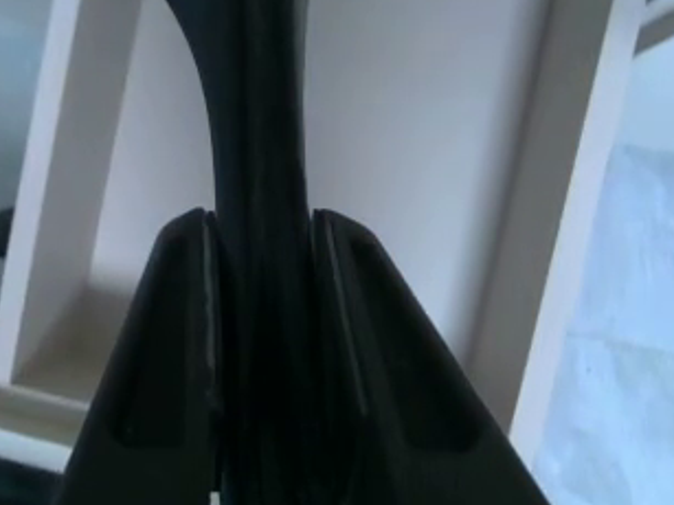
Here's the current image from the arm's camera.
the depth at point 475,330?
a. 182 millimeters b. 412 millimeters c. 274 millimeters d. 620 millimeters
d
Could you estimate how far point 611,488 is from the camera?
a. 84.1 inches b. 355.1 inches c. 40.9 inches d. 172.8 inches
c
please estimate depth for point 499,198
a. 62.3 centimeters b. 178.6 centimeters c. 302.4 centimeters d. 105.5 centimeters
a
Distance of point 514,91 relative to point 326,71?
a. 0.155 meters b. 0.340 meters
a
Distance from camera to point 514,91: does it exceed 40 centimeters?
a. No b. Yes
b
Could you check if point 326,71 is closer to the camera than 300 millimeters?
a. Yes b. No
b
